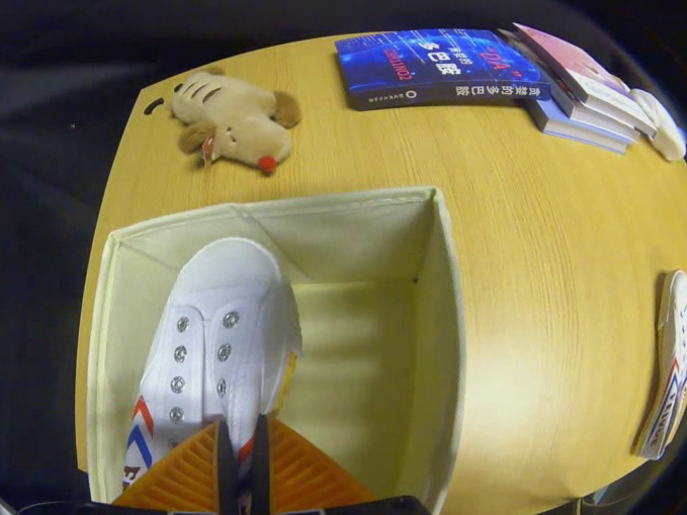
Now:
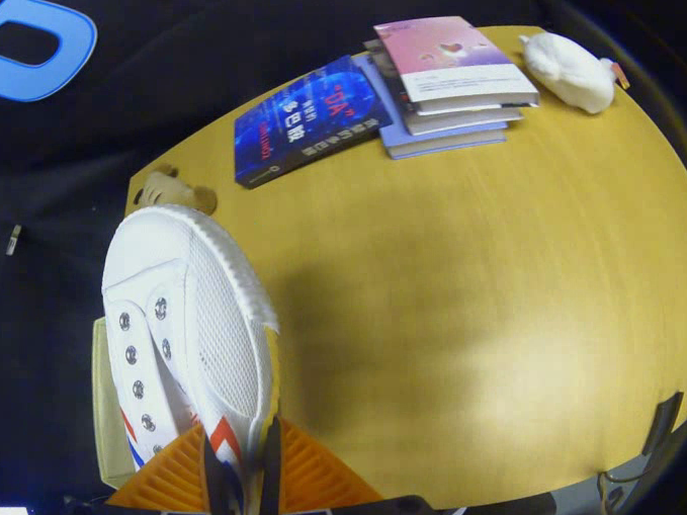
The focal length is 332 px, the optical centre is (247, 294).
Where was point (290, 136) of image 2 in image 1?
[441, 68]
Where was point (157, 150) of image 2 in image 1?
[190, 64]
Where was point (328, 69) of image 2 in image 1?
[469, 32]
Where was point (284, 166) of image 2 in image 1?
[422, 96]
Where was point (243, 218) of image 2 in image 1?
[348, 137]
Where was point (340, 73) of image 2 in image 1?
[487, 40]
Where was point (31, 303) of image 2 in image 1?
out of view
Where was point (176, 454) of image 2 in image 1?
on the gripper
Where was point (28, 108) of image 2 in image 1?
out of view
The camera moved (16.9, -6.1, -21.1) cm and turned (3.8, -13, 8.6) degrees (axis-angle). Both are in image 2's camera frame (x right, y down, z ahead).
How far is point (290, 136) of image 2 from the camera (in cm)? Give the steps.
Match in image 1: (441, 68)
Lens distortion: too large to triangulate
Estimated depth ≈ 42.6 cm
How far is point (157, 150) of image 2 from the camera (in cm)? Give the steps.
Match in image 1: (190, 64)
Lens distortion: too large to triangulate
Estimated depth ≈ 78.1 cm
